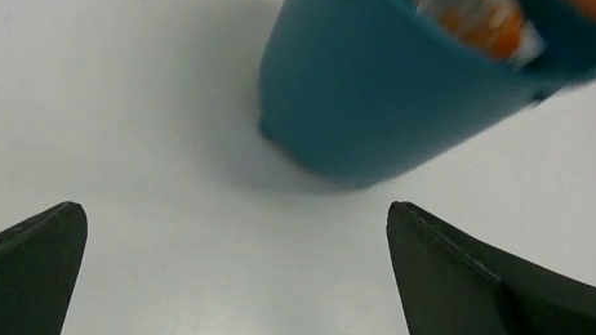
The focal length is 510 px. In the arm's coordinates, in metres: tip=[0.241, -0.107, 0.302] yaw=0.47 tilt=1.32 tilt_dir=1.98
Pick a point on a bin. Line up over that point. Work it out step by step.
Bin: at (370, 92)
Going straight down, the gripper lands at: (161, 326)
Error right in the picture: about 0.124 m
Error up in the picture: about 0.142 m
Picture right, in the arm's axes = (cos(yaw), sin(yaw)) = (cos(0.47), sin(0.47)) = (0.892, 0.453)
Picture up, in the arm's axes = (-sin(yaw), cos(yaw)) = (-0.453, 0.892)
Move = error right * picture right + error up * picture up = 0.124 * (0.892, 0.453) + 0.142 * (-0.453, 0.892) = (0.046, 0.183) m
Target = tip + move = (0.241, -0.107) + (0.046, 0.183) = (0.287, 0.076) m
Length of the move = sqrt(0.046^2 + 0.183^2) = 0.189 m
Lined up already (within 0.02 m)? 0.189 >= 0.02, so no
